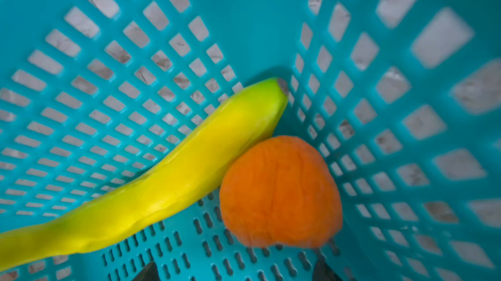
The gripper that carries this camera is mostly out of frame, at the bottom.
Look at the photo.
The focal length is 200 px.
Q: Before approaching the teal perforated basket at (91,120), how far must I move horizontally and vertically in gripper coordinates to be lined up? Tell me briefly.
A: It's 8.0 cm left and 5.5 cm up.
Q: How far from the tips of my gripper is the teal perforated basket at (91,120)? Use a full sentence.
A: The teal perforated basket at (91,120) sits 10.8 cm from the gripper's fingertips.
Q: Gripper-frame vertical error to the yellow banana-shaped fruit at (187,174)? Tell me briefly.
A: Move 2.8 cm up.
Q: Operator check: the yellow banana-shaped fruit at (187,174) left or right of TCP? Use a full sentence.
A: The side of the gripper that the yellow banana-shaped fruit at (187,174) is on is the left.
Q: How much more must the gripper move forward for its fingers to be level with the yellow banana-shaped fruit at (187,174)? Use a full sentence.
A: The fingertips would draw level with the yellow banana-shaped fruit at (187,174) after a forward move of 3.8 cm.
